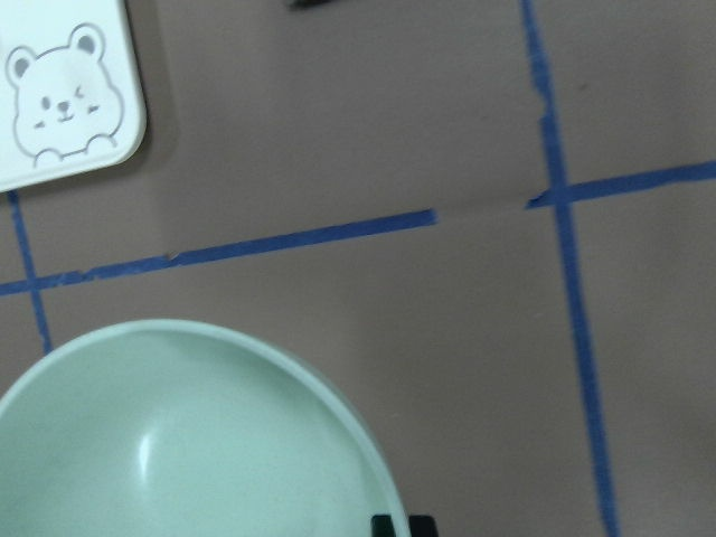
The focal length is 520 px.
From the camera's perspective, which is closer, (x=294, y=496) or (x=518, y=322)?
(x=294, y=496)

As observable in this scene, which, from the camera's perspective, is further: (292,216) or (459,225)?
(292,216)

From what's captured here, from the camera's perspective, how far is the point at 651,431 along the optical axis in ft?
0.983

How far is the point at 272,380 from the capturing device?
0.181 m

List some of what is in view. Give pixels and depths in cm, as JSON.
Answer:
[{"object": "bowl", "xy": [189, 437], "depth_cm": 18.5}]

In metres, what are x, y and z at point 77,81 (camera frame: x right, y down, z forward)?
(-0.205, -0.136, 0.376)

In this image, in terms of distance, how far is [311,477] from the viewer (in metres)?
0.182

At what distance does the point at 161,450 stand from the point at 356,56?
0.815 ft

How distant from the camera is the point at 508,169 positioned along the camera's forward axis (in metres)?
0.304

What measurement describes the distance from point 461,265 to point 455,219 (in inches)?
1.12

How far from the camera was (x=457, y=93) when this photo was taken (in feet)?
1.007

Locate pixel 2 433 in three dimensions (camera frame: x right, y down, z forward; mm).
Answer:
(-118, 55, 170)

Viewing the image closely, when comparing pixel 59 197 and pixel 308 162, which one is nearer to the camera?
pixel 308 162

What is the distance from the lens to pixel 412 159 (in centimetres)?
31.9

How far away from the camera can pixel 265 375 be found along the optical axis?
0.181m

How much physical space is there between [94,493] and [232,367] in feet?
0.220

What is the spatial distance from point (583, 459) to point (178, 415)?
245 mm

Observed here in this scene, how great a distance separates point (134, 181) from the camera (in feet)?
1.233
